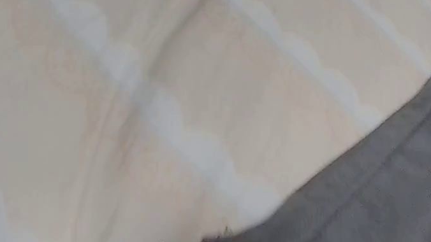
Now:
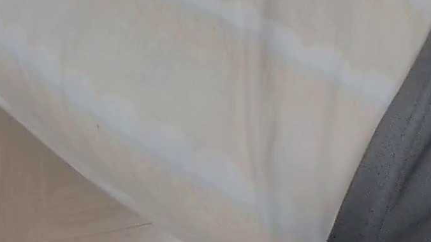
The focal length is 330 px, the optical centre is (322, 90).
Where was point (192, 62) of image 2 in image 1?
[42, 106]
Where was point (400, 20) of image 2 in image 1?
[316, 122]
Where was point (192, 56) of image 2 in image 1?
[45, 98]
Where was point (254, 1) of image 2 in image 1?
[145, 51]
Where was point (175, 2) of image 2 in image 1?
[54, 22]
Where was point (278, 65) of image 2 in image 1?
[142, 143]
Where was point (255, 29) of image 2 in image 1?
[133, 88]
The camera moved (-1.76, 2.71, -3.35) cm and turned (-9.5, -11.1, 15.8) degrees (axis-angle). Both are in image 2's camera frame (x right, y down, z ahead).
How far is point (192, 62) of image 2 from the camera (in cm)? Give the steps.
In image 1: (42, 106)
Lens distortion: too large to triangulate
Estimated depth: about 15.5 cm
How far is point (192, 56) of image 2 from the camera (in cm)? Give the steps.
In image 1: (45, 98)
Lens distortion: too large to triangulate
Estimated depth: about 15.6 cm
